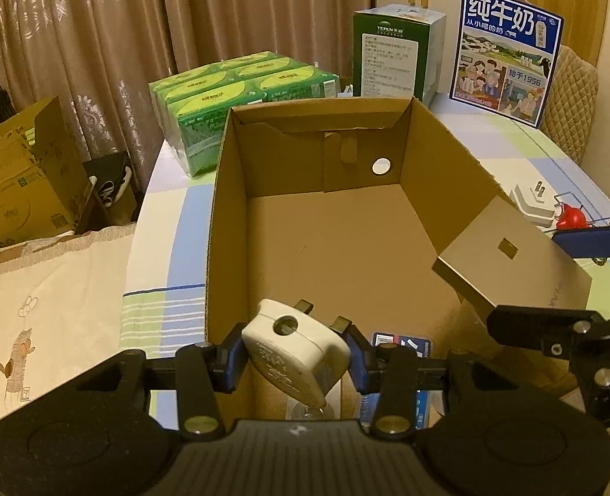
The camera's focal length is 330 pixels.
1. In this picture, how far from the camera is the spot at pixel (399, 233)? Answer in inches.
14.4 in.
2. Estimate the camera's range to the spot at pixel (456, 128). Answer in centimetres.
55.2 cm.
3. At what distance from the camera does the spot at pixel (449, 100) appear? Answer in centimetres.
64.7 cm.
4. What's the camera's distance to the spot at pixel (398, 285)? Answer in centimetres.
31.7 cm.
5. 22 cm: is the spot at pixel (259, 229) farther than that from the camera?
Yes.
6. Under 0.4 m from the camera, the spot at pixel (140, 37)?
No.
